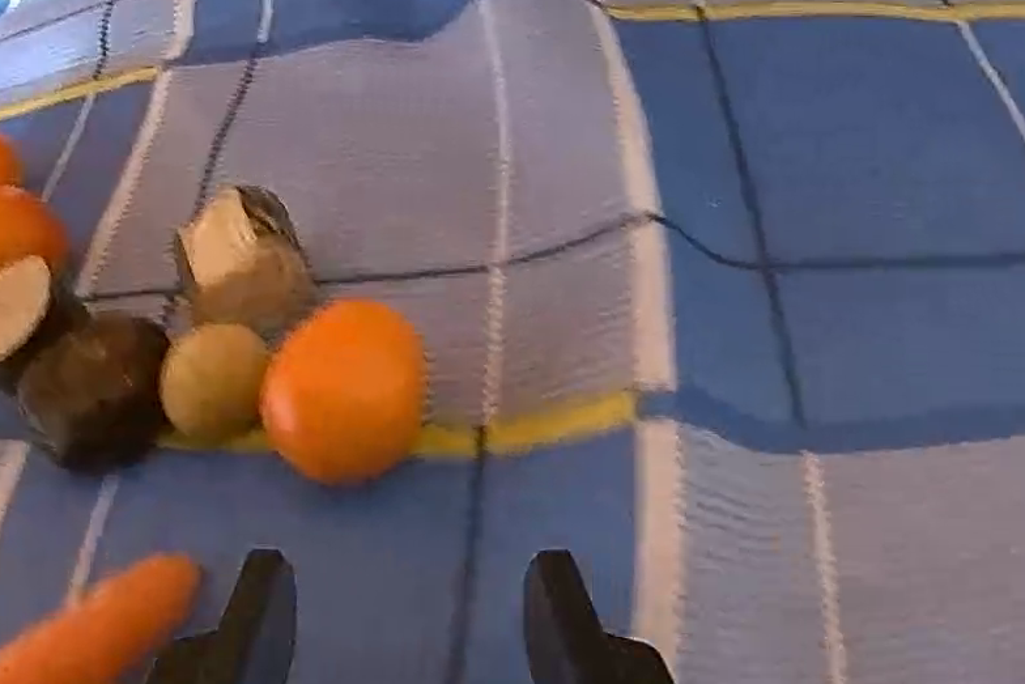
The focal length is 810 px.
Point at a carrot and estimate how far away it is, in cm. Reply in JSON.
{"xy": [58, 668], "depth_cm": 14.8}
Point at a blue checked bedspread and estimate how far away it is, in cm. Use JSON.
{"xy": [944, 285], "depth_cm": 16.6}
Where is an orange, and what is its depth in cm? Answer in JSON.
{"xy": [341, 403], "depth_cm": 15.9}
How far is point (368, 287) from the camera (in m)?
0.210
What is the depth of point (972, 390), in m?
0.150
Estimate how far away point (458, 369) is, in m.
0.188
